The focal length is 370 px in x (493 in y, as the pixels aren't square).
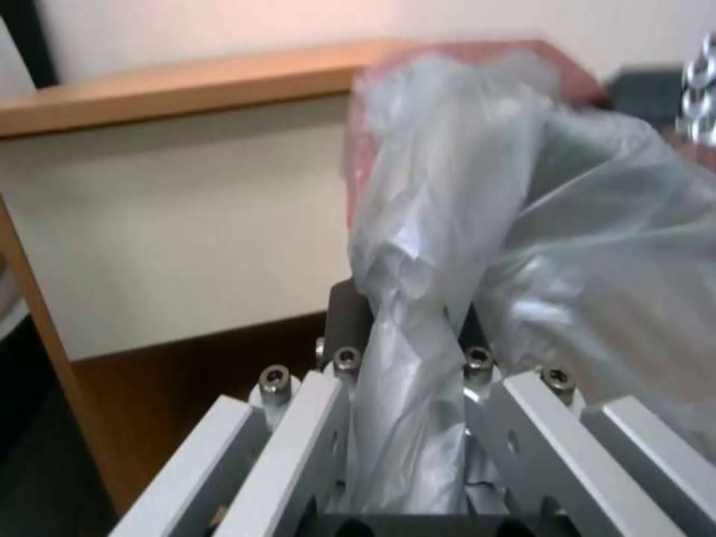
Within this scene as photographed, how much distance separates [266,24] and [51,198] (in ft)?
1.259

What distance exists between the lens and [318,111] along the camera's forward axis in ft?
0.905

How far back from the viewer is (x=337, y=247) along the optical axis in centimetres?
31.8

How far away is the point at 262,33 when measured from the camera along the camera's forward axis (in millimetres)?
558

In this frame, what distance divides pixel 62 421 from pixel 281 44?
475 millimetres

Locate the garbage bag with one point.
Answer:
[477, 195]

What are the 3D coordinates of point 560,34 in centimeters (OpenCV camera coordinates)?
(35.2, -30.6, 63.0)

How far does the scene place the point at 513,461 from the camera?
84 millimetres

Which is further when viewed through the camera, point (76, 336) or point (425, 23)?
point (425, 23)

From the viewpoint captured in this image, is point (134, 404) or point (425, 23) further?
point (425, 23)

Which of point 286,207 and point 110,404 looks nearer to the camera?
point 286,207

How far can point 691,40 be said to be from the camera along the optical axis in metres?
0.676

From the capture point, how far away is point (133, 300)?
12.14 inches

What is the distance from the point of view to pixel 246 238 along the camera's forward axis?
30.3 cm

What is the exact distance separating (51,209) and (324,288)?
214 millimetres

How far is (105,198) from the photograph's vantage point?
0.904 feet

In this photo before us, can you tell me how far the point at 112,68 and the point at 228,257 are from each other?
0.410 meters

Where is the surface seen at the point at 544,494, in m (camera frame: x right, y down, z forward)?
(0.038, 0.035, 0.074)
